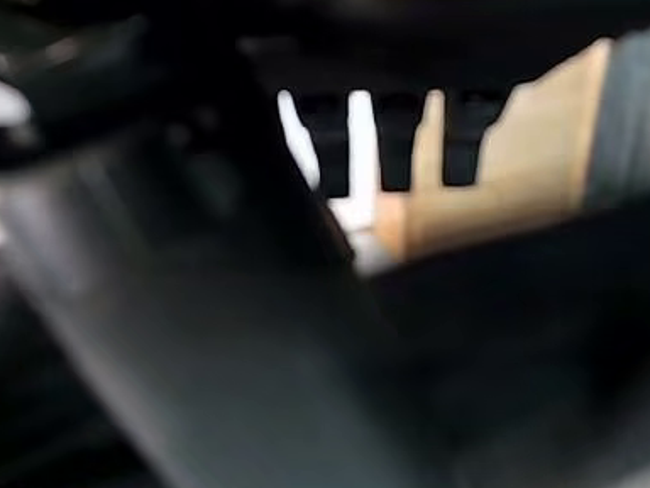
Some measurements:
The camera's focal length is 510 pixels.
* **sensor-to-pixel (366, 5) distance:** 6cm.
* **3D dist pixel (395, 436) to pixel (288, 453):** 2cm.
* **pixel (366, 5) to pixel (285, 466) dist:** 6cm.
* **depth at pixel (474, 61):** 8cm.
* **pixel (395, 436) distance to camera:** 8cm.
